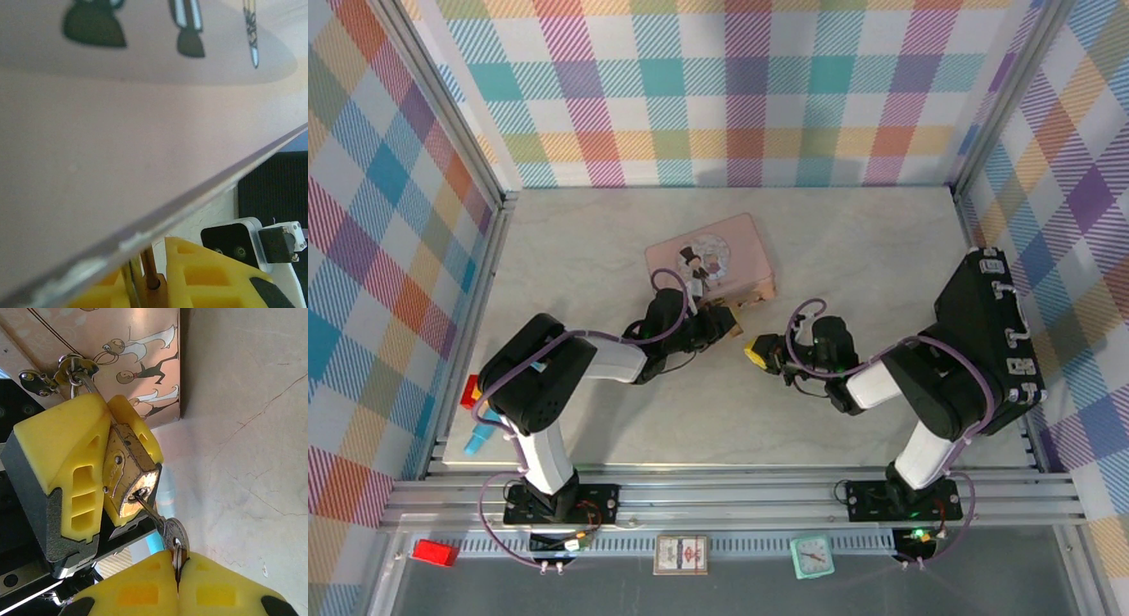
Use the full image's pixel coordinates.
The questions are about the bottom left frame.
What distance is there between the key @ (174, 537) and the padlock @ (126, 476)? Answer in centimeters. Around 2.8 cm
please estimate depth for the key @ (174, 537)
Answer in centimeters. Around 9.6 cm
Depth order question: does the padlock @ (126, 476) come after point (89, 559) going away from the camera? No
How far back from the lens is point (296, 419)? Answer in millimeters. Around 104 mm
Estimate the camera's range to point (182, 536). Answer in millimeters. Around 92 mm
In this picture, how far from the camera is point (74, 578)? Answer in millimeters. Around 173 mm
